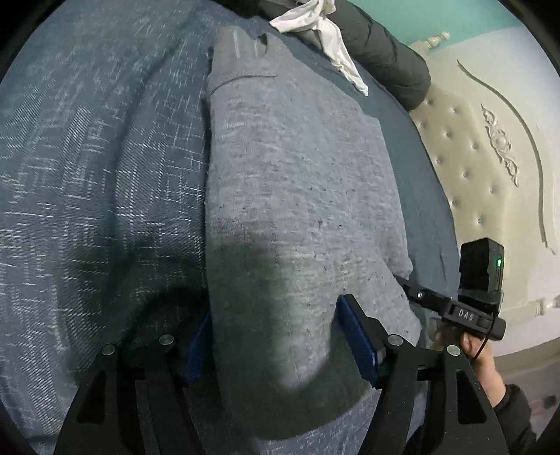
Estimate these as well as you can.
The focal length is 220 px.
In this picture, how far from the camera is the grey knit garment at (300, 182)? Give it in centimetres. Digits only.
11
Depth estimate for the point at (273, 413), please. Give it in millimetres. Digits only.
69
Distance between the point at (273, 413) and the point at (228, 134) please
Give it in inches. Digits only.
5
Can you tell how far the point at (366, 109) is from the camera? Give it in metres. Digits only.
0.38
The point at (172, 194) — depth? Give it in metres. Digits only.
0.10
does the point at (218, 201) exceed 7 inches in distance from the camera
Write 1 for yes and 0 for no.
0
